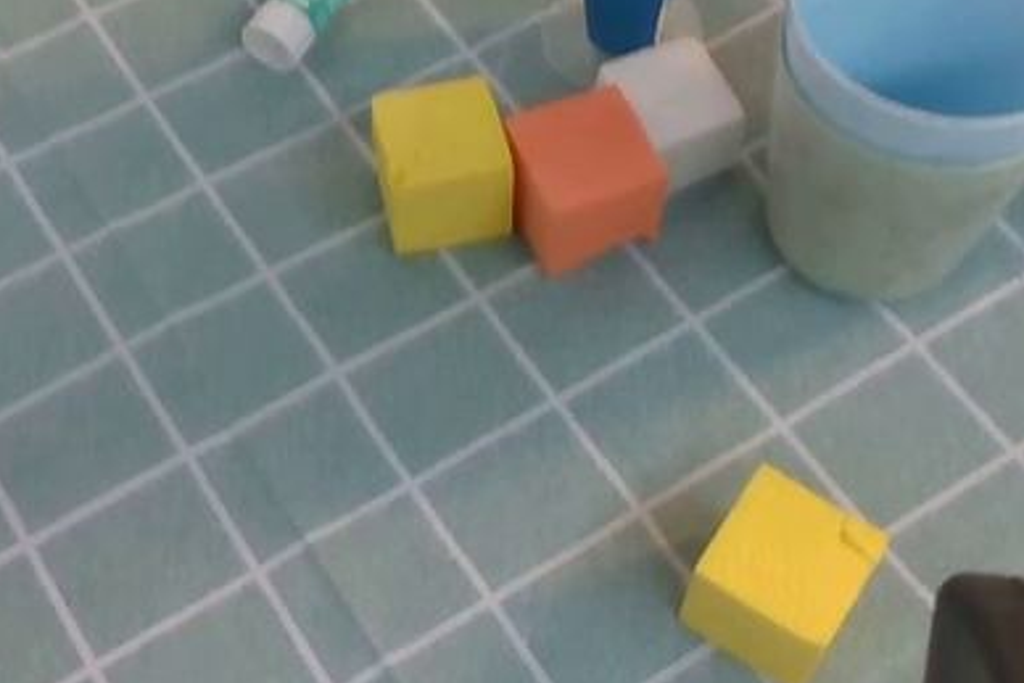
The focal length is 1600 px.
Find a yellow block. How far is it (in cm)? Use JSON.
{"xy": [785, 576], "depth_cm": 38.2}
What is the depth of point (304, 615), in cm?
41.6
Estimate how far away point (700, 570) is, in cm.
38.4
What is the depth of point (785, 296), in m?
0.464
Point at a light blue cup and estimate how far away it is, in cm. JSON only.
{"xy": [951, 6], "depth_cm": 42.9}
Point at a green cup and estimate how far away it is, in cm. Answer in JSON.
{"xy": [885, 201], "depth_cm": 40.6}
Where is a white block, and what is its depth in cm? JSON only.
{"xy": [679, 109], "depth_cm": 46.3}
